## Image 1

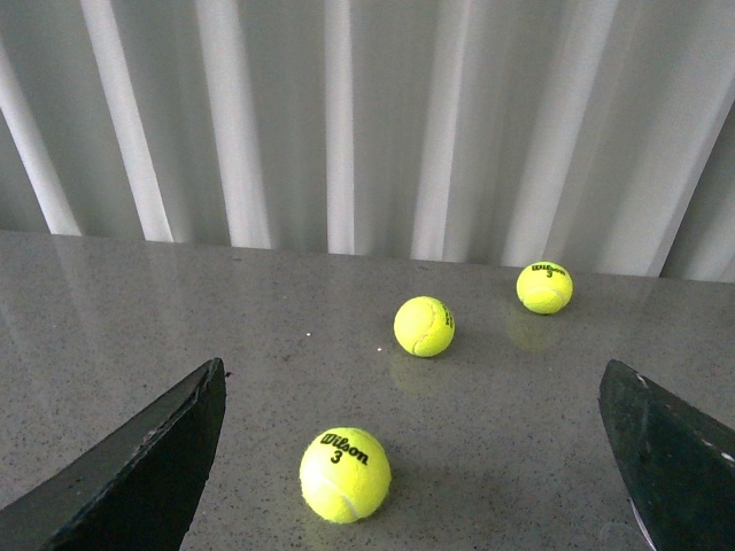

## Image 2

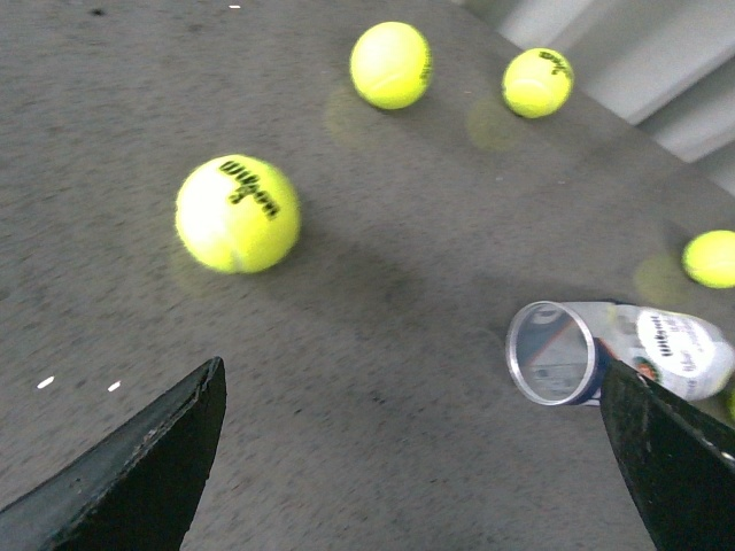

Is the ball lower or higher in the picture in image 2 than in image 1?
higher

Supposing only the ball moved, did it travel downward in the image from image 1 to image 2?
no

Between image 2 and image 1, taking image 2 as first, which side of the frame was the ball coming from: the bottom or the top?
the top

